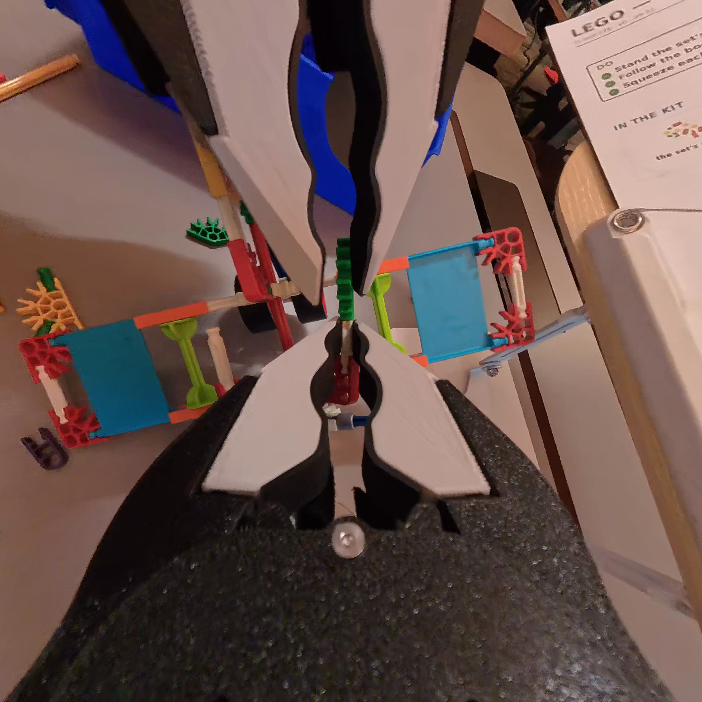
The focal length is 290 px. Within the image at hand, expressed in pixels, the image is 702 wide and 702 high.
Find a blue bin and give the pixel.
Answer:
(323, 152)

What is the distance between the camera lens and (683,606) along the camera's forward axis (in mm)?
130

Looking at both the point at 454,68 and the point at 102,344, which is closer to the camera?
the point at 454,68

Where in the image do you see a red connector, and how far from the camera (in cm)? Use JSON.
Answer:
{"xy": [343, 381], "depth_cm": 14.0}

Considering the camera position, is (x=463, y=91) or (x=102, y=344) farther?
(x=463, y=91)

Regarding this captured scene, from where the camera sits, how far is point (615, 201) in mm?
152

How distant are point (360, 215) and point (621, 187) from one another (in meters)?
0.147

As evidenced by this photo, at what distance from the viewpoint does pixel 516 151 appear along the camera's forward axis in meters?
0.509

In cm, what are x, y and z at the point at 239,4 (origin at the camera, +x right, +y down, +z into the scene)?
(-2.3, -7.1, 6.1)

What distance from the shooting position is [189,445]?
0.237 ft

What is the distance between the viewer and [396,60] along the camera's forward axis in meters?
0.079

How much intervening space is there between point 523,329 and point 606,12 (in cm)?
20.5

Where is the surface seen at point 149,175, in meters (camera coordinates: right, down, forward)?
(-0.161, -0.140, 0.235)

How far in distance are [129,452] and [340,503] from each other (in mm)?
142

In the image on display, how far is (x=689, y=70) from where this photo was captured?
153 millimetres

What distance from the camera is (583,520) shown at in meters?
0.310

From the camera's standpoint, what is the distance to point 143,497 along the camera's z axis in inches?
2.41

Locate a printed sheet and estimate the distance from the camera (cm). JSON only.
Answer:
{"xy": [626, 114], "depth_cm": 15.9}

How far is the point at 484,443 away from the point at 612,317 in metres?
0.120

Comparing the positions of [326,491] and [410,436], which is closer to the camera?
[410,436]
